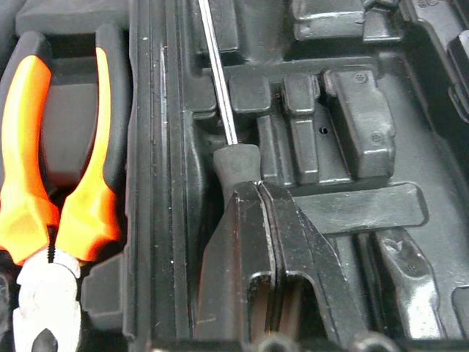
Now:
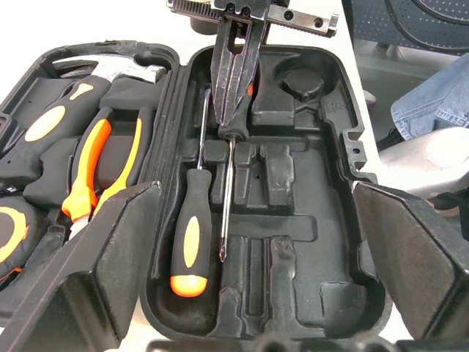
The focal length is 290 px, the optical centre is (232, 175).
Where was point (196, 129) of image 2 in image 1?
[201, 57]
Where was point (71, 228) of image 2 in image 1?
[18, 279]
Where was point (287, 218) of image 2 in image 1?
[376, 193]
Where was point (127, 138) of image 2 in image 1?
[84, 88]
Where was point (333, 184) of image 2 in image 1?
[435, 128]
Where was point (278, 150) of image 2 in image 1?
[356, 82]
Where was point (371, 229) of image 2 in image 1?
on the gripper
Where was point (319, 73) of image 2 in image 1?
out of view
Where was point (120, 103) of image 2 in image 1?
[56, 23]
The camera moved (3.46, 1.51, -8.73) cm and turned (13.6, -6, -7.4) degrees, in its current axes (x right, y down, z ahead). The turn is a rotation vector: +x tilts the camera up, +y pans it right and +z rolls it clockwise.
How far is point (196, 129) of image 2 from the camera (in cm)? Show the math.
In image 1: (201, 57)
Lens distortion: small
Without the rotation = (201, 57) rotated by (-13.6, 6, 7.4) degrees = (243, 131)
Disparity in x = 243 − 196 = 47 px
Pixels from centre = 243 − 232 = 11 px
Depth = (focal length × move right − pixels from centre × move ahead) / disparity = (290 × 3.46 − 11 × (-8.73)) / 47 = (1003.4 − (-96.03)) / 47 = 1099.43 / 47 = 23.4 cm
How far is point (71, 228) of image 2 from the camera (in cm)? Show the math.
In image 1: (18, 279)
Lens distortion: small
Without the rotation = (18, 279) rotated by (-13.6, 6, 7.4) degrees = (26, 325)
Disparity in y = 325 − 228 = 97 px
Pixels from centre = 325 − 175 = 150 px
Depth = (focal length × move down − pixels from centre × move ahead) / disparity = (290 × 1.51 − 150 × (-8.73)) / 97 = (437.9 − (-1309.5)) / 97 = 1747.4 / 97 = 18.0 cm
